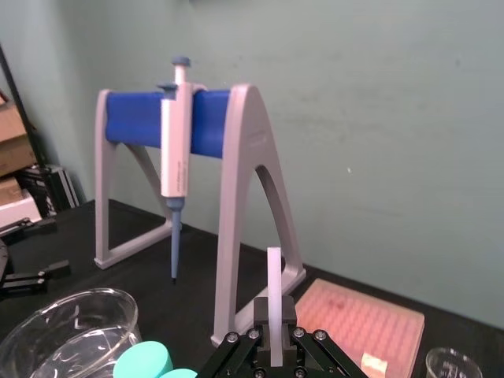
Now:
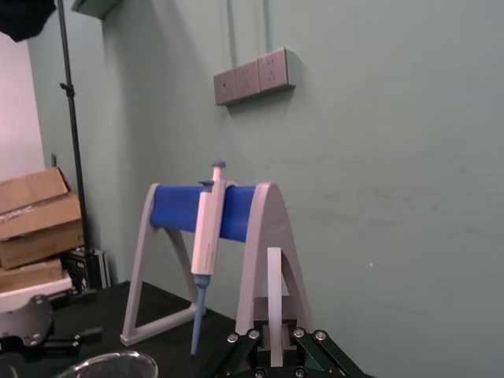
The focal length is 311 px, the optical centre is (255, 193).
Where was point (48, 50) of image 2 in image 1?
out of view
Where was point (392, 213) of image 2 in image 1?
[374, 116]
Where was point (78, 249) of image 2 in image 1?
[34, 166]
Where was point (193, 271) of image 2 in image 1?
[164, 194]
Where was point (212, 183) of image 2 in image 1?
[175, 87]
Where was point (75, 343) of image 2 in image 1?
[41, 280]
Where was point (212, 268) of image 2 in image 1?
[185, 188]
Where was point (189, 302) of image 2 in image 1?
[163, 219]
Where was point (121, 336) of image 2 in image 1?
[95, 260]
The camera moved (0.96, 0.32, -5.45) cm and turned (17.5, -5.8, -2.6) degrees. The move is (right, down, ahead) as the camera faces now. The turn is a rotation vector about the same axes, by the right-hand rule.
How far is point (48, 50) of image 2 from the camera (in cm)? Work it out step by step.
Match in image 1: out of view, so can't triangulate
Depth by eye ≈ 193.6 cm
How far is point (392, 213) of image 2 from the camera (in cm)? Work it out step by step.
Match in image 1: (374, 116)
Lens distortion: small
Corrected for the turn = (374, 116) rotated by (-17.5, 5.8, 2.6) degrees = (410, 218)
Disparity in x = 410 − 392 = 18 px
Pixels from centre = 410 − 255 = 155 px
Depth = (focal length × move right − pixels from centre × move ahead) ÷ disparity = (311 × 0.96 − 155 × (-5.45)) ÷ 18 = (298.56 − (-844.75)) ÷ 18 = 1143.31 ÷ 18 = 63.5 cm
